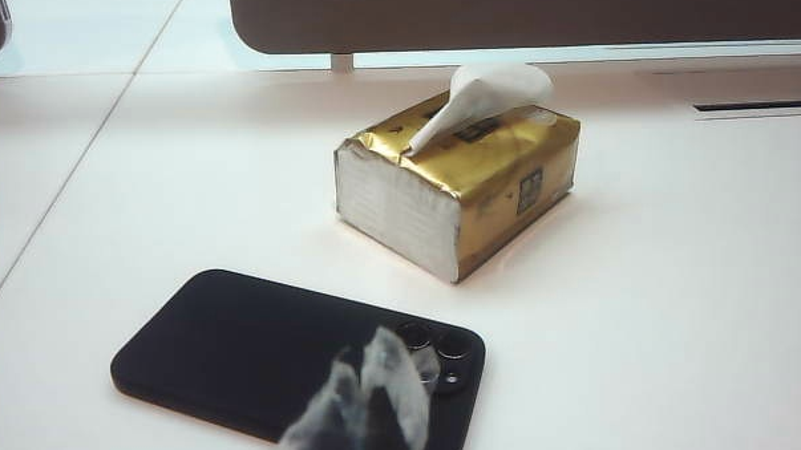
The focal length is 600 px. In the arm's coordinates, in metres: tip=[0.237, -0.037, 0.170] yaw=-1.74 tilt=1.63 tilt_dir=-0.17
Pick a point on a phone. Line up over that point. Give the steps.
Phone: at (282, 361)
Going straight down, the gripper lands: below the image
Error right in the image ≈ -0.054 m
Error up in the image ≈ 0.140 m
Image right, in the arm's axes = (cos(yaw), sin(yaw)) = (cos(-1.74), sin(-1.74)) = (-0.168, -0.986)
Image up, in the arm's axes = (-sin(yaw), cos(yaw)) = (0.986, -0.168)
Move = error right * image right + error up * image up = -0.054 * (-0.168, -0.986) + 0.140 * (0.986, -0.168) = (0.147, 0.030) m
Target = tip + move = (0.237, -0.037) + (0.147, 0.030) = (0.384, -0.007) m
Length of the move = sqrt(0.147^2 + 0.030^2) = 0.150 m
Lined up before the move (within 0.02 m)? 0.150 >= 0.02, so no
